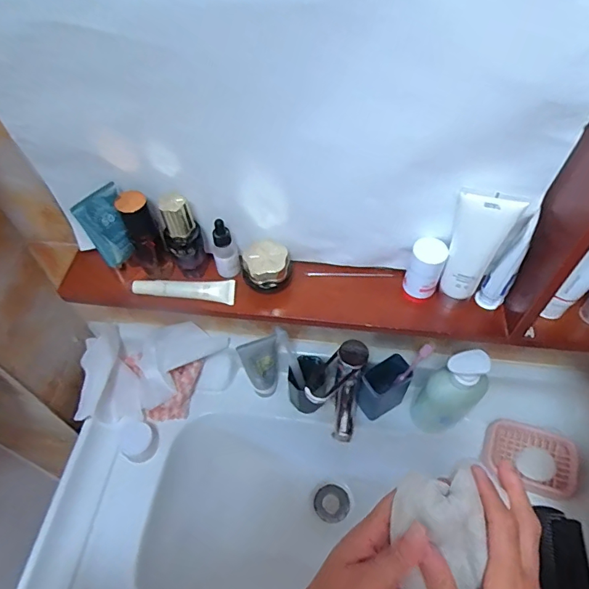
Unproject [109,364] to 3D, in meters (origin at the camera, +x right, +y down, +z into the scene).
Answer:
(-0.293, 0.111, 0.728)

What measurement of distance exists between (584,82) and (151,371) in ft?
2.184

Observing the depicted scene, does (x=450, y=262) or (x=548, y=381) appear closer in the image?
(x=450, y=262)

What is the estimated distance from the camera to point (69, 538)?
0.633 metres

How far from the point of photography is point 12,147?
0.490 meters

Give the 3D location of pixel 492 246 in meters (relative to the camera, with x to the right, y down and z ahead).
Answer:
(0.193, -0.047, 0.446)

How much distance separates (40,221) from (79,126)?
197mm

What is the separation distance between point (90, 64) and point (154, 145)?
0.091 metres

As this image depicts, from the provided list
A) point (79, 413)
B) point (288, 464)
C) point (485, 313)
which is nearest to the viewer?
point (485, 313)

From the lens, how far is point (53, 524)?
62.8 cm

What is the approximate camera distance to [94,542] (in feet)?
2.120

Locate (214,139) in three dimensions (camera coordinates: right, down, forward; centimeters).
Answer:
(-8.1, -15.7, 46.3)

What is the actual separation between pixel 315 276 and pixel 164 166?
212 mm

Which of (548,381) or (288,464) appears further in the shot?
(288,464)

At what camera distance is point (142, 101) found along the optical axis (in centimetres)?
42.1

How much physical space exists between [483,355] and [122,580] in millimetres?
585

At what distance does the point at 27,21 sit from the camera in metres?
0.339

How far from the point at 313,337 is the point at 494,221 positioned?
0.362 meters

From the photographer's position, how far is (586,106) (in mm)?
350

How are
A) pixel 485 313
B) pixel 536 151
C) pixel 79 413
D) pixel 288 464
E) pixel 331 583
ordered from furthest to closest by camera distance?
pixel 288 464, pixel 79 413, pixel 485 313, pixel 536 151, pixel 331 583

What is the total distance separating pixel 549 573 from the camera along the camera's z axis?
61.4 centimetres

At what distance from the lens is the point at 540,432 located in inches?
27.43
